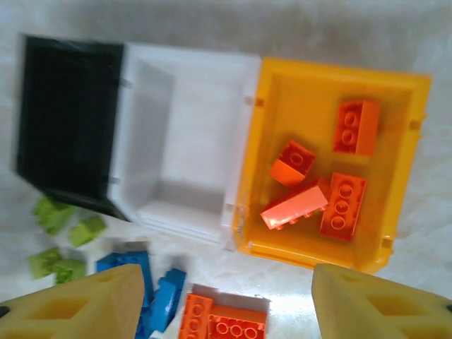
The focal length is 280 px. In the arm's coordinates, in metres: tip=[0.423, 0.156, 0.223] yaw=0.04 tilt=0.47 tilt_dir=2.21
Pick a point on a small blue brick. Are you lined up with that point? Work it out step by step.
Small blue brick: pixel (164, 307)
Spot straight below the gripper: (280, 192)
Gap right in the picture ≈ -0.125 m
Gap up in the picture ≈ -0.132 m
Picture right, in the arm's axes = (cos(yaw), sin(yaw)) = (cos(0.04), sin(0.04)) = (0.999, 0.040)
Picture up, in the arm's axes = (-sin(yaw), cos(yaw)) = (-0.040, 0.999)
Move = gap right · picture right + gap up · picture up = -0.125 · (0.999, 0.040) + (-0.132) · (-0.040, 0.999) = (-0.120, -0.137) m
New position = tip + move = (0.423, 0.156) + (-0.120, -0.137) = (0.303, 0.019) m
Distance to move = √((-0.120)² + (-0.137)²) = 0.182 m
Lined up (within 0.02 m)? 0.182 ≥ 0.02, so no
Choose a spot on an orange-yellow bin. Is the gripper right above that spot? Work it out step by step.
Orange-yellow bin: pixel (300, 94)
Spot straight below the gripper: (280, 192)
Gap right in the picture ≈ 0.019 m
Gap up in the picture ≈ 0.101 m
Picture right, in the arm's axes = (cos(yaw), sin(yaw)) = (cos(0.04), sin(0.04)) = (0.999, 0.040)
Picture up, in the arm's axes = (-sin(yaw), cos(yaw)) = (-0.040, 0.999)
Move = gap right · picture right + gap up · picture up = 0.019 · (0.999, 0.040) + 0.101 · (-0.040, 0.999) = (0.015, 0.102) m
New position = tip + move = (0.423, 0.156) + (0.015, 0.102) = (0.438, 0.258) m
Distance to move = √(0.015² + 0.102²) = 0.103 m
Lined up (within 0.02 m)? 0.103 ≥ 0.02, so no
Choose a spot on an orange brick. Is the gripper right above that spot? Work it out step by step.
Orange brick: pixel (355, 135)
Spot straight below the gripper: (280, 192)
Gap right in the picture ≈ 0.069 m
Gap up in the picture ≈ 0.058 m
Picture right, in the arm's axes = (cos(yaw), sin(yaw)) = (cos(0.04), sin(0.04)) = (0.999, 0.040)
Picture up, in the arm's axes = (-sin(yaw), cos(yaw)) = (-0.040, 0.999)
Move = gap right · picture right + gap up · picture up = 0.069 · (0.999, 0.040) + 0.058 · (-0.040, 0.999) = (0.067, 0.061) m
New position = tip + move = (0.423, 0.156) + (0.067, 0.061) = (0.490, 0.217) m
Distance to move = √(0.067² + 0.061²) = 0.091 m
Lined up (within 0.02 m)? 0.091 ≥ 0.02, so no
